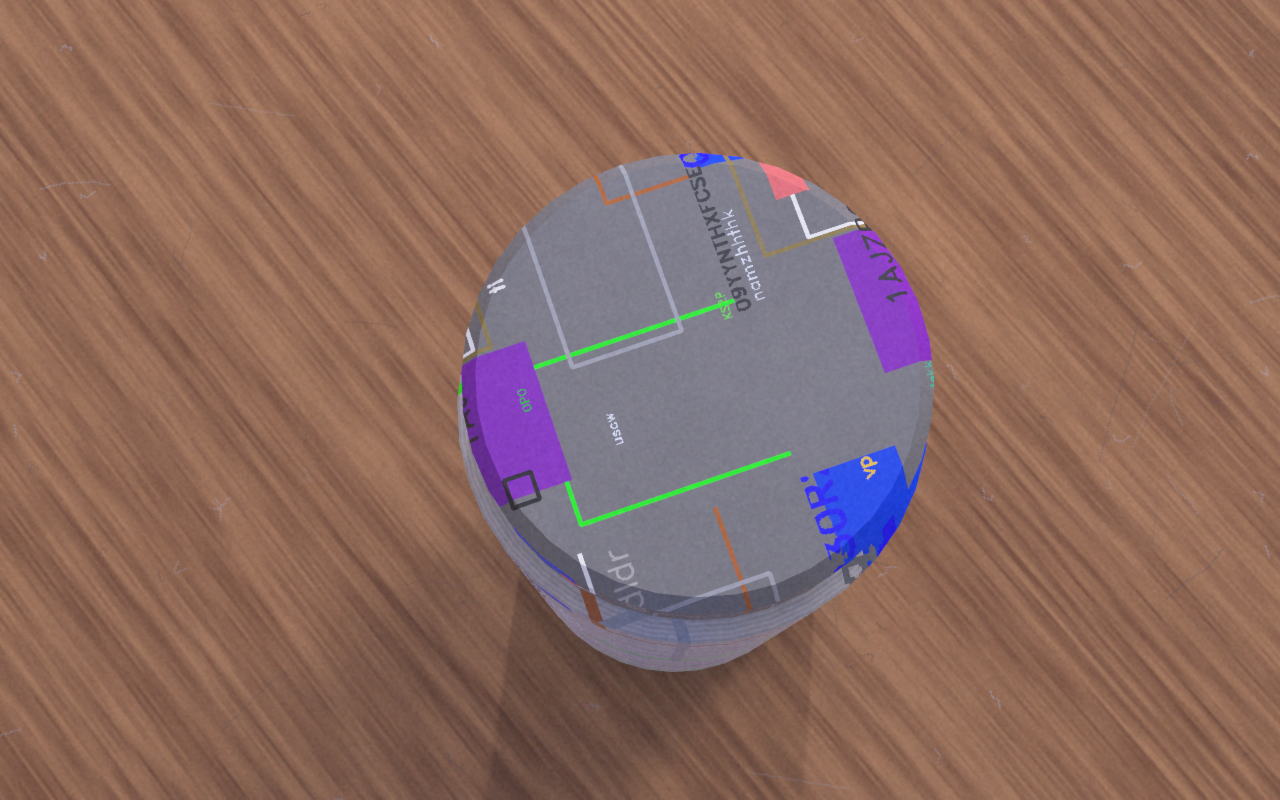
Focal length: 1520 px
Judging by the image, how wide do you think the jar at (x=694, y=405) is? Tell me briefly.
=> 2.6 inches, roughly.
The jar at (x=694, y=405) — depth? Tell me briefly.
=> Somewhere near 7.5 inches.
